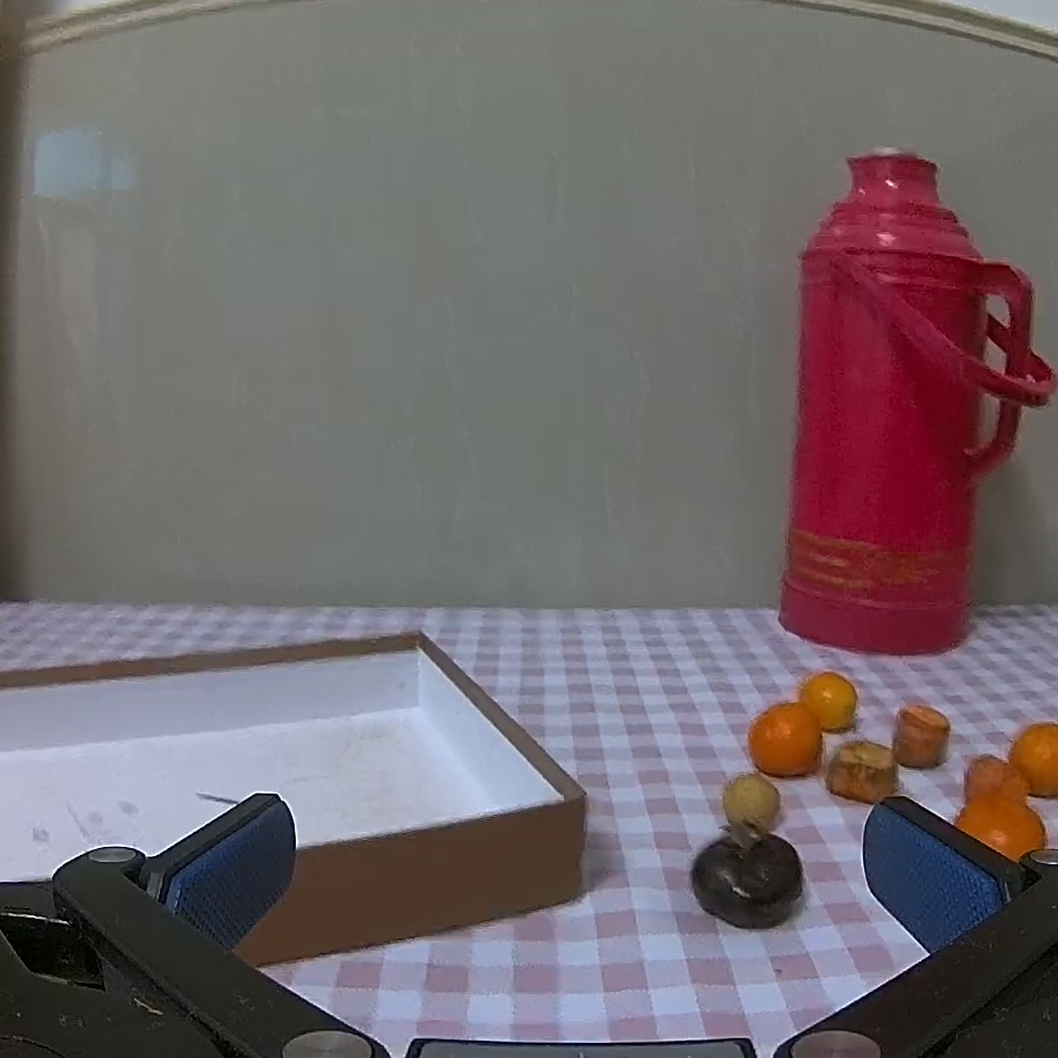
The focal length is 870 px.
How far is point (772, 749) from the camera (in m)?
0.415
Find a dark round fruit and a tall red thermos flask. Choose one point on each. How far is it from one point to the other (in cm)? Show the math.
Dark round fruit: at (746, 878), depth ≈ 29.7 cm
Tall red thermos flask: at (895, 455), depth ≈ 57.4 cm
Gap across the image ≈ 25.5 cm
Depth gap = 57.4 − 29.7 = 27.7 cm
Distance = √(gap across the image² + depth gap²) = √(25.5² + 27.7²) = 37.7 cm
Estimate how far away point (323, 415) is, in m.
0.693
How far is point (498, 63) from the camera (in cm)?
62.8
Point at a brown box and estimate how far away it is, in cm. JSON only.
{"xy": [411, 737], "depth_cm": 45.7}
